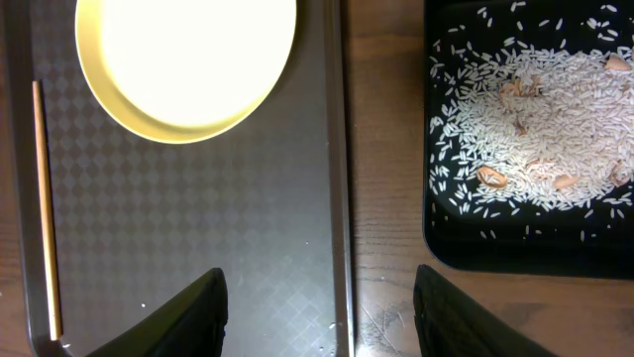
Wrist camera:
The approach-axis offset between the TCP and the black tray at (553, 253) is 10.4 centimetres.
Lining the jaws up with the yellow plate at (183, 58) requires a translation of 10.8 centimetres to the left and 5.1 centimetres up.
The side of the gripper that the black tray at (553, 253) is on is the right.
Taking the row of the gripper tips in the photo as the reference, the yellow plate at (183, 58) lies above it.
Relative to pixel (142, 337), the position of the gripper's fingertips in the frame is higher.
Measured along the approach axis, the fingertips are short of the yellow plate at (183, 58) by 20.5 centimetres.
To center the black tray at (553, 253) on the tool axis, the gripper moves 16.2 centimetres to the right and 6.6 centimetres down.
